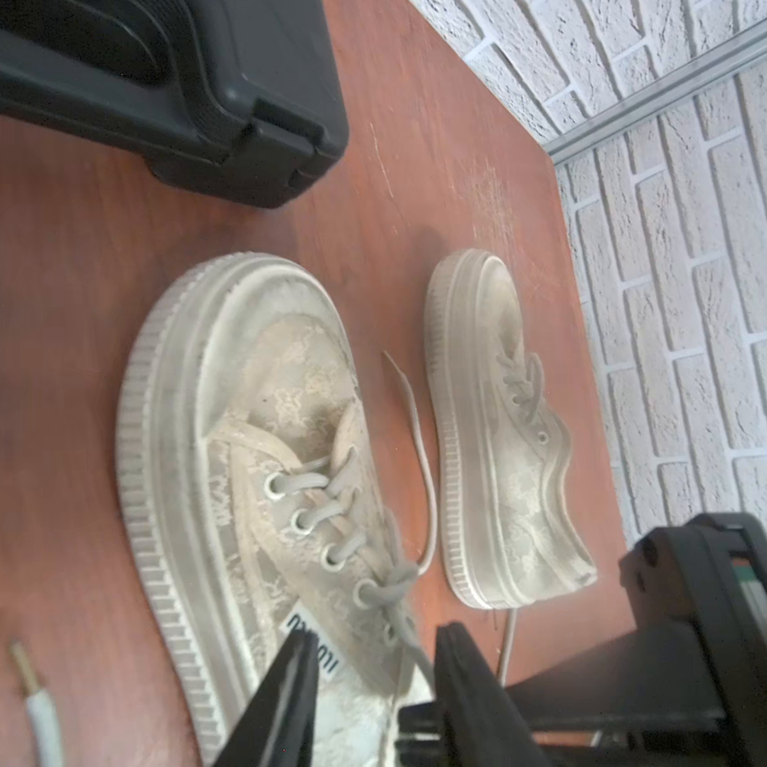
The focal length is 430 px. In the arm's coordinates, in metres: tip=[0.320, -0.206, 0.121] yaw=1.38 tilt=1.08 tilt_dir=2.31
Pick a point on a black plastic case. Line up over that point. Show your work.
Black plastic case: pixel (201, 84)
Where the gripper would land: (224, 611)
Error right in the picture ≈ -0.039 m
Error up in the picture ≈ 0.160 m
Picture right, in the arm's axes = (cos(yaw), sin(yaw)) = (cos(1.38), sin(1.38)) = (0.190, 0.982)
Picture up, in the arm's axes = (-sin(yaw), cos(yaw)) = (-0.982, 0.190)
Move = error right × picture right + error up × picture up = -0.039 × (0.190, 0.982) + 0.160 × (-0.982, 0.190) = (-0.165, -0.008) m
New position = tip + move = (0.320, -0.206) + (-0.165, -0.008) = (0.155, -0.214) m
Distance to move = √((-0.165)² + (-0.008)²) = 0.165 m
Already lined up (within 0.02 m)? 0.165 ≥ 0.02, so no
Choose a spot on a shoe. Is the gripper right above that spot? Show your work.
Shoe: pixel (516, 557)
Where the gripper would land: (224, 611)
Error right in the picture ≈ 0.189 m
Error up in the picture ≈ 0.011 m
Picture right, in the arm's axes = (cos(yaw), sin(yaw)) = (cos(1.38), sin(1.38)) = (0.190, 0.982)
Picture up, in the arm's axes = (-sin(yaw), cos(yaw)) = (-0.982, 0.190)
Move = error right × picture right + error up × picture up = 0.189 × (0.190, 0.982) + 0.011 × (-0.982, 0.190) = (0.025, 0.188) m
New position = tip + move = (0.320, -0.206) + (0.025, 0.188) = (0.345, -0.018) m
Distance to move = √(0.025² + 0.188²) = 0.190 m
Lined up (within 0.02 m)? 0.190 ≥ 0.02, so no
